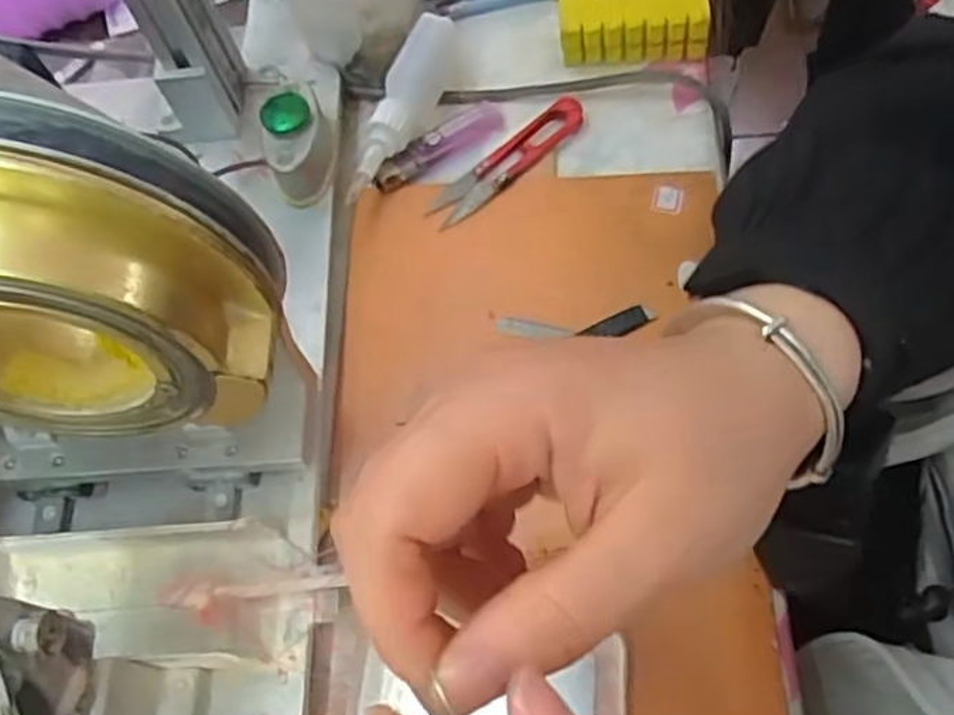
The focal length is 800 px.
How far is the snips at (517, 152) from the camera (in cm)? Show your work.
Edge pixels: (441, 223), (583, 110)
Actual size ≈ 9.5 cm
Size in pixels = √((583 − 441)² + (223 − 110)²) = 181 px
Distance = focal length × actual size / size in pixels = 800 × 9.5 / 181 = 42.0 cm
